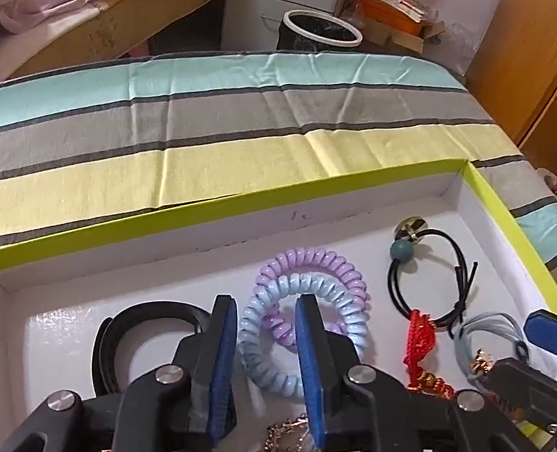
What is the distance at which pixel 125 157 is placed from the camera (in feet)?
0.66

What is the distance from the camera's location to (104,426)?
0.213 ft

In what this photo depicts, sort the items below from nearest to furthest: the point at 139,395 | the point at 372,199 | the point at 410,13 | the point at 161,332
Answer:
the point at 139,395 → the point at 161,332 → the point at 372,199 → the point at 410,13

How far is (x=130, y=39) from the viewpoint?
769mm

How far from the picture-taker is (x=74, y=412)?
0.205 ft

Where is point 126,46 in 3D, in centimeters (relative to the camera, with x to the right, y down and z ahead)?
(-38.4, -45.3, 77.1)

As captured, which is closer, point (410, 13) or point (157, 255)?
point (157, 255)

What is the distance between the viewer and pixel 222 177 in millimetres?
206

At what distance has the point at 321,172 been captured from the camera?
22.2 cm

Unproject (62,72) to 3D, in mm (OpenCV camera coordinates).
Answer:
(-178, -125, 237)

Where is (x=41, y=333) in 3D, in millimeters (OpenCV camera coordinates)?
(-106, 50, 131)

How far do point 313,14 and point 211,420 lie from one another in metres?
1.17

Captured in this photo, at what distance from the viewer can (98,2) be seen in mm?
618

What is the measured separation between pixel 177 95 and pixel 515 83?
103.1cm

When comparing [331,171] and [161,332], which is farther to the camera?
[331,171]

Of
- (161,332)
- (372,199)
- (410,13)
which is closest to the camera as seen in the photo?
(161,332)

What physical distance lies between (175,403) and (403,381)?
0.378 ft

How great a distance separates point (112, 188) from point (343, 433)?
0.17 metres

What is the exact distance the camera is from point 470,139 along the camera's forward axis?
0.918 feet

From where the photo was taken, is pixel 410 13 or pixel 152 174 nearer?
pixel 152 174

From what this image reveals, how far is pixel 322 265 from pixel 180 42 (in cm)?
128.9

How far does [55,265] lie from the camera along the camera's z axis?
0.14m

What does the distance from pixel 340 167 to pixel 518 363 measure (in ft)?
0.51
